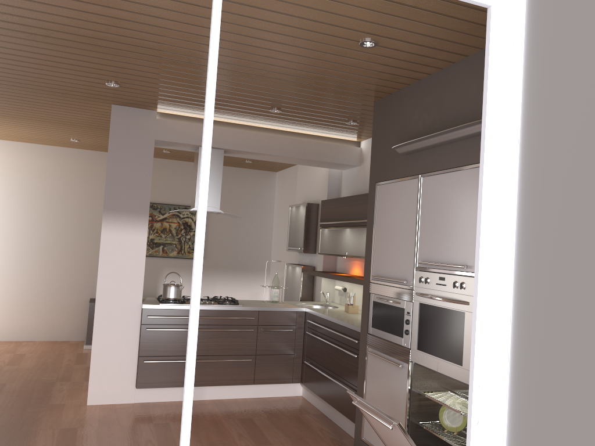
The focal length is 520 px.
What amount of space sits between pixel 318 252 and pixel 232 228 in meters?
2.72

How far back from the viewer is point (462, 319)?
2.90 meters

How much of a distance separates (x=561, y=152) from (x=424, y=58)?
1.36 metres

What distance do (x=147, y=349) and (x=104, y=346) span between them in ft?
1.25

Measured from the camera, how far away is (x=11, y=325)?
274 inches

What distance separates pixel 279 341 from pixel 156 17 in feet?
10.9

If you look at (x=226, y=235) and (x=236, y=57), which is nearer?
(x=236, y=57)

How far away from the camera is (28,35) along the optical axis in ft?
10.4

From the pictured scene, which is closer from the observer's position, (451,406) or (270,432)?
(451,406)

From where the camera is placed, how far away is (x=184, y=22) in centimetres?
282

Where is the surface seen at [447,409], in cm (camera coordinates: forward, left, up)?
(326, -95, -118)

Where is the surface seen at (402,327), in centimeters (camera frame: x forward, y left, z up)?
(346, -71, -70)

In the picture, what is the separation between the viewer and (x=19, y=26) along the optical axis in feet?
9.91

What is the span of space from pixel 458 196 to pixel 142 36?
2.10 meters

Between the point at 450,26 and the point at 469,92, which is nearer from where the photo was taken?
the point at 450,26

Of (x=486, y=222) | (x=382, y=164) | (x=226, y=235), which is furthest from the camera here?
(x=226, y=235)

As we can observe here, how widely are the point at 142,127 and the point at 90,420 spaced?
2.57 m

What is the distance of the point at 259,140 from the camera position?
5166 mm

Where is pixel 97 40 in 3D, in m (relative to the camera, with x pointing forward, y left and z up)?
(3.17, 1.23, 1.12)

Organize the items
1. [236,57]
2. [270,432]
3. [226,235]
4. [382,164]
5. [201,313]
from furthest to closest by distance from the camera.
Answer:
[226,235], [201,313], [270,432], [382,164], [236,57]

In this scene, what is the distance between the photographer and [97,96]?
4452mm

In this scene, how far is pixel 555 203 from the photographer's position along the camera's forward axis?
6.49 ft

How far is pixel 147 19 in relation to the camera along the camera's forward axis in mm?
2809
